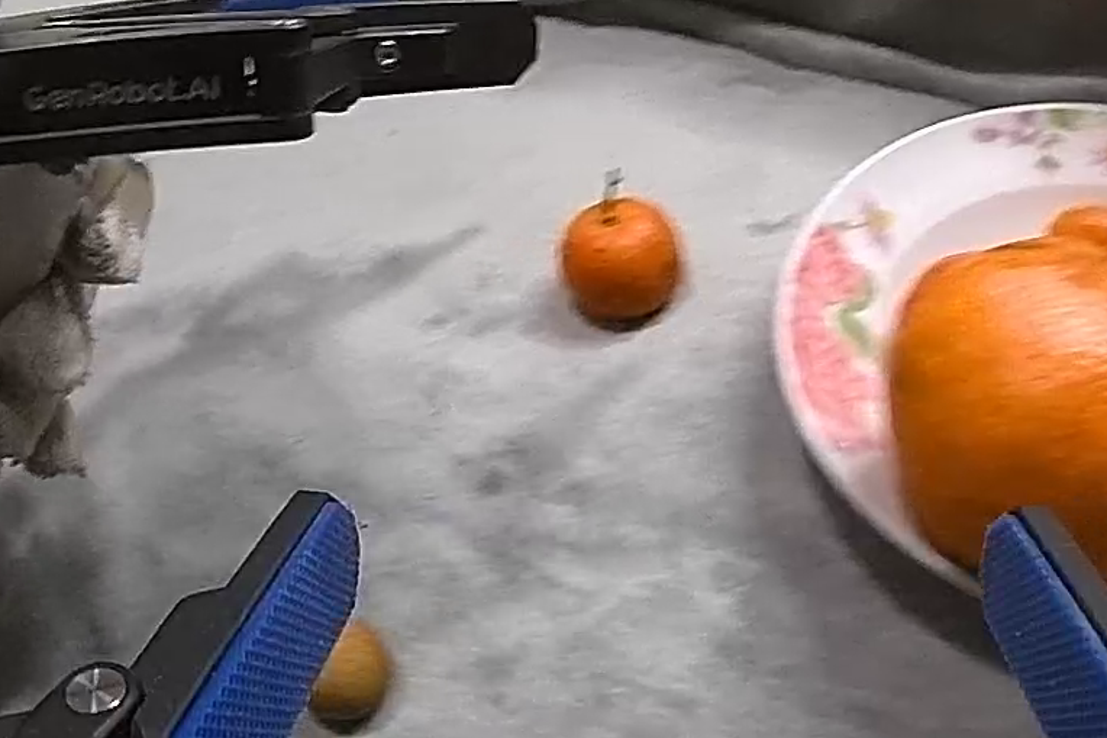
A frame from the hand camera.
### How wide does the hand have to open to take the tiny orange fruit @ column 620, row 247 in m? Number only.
0.037

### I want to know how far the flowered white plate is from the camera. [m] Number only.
0.258

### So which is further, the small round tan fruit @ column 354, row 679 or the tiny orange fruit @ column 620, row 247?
tiny orange fruit

